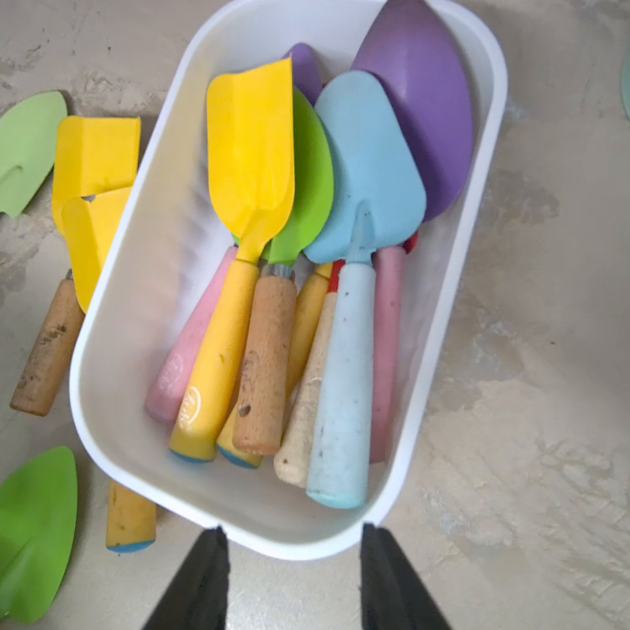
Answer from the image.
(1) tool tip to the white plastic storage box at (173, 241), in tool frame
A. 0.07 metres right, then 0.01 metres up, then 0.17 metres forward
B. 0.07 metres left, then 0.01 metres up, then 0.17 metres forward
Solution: B
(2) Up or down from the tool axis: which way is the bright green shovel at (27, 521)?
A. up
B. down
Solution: B
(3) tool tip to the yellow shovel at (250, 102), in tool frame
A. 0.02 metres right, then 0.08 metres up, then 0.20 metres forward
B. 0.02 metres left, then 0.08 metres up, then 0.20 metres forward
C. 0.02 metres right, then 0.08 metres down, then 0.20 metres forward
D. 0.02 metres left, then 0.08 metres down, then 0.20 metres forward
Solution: B
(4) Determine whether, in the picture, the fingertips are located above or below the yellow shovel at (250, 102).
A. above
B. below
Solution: B
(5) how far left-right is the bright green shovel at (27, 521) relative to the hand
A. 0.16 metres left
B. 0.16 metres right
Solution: A
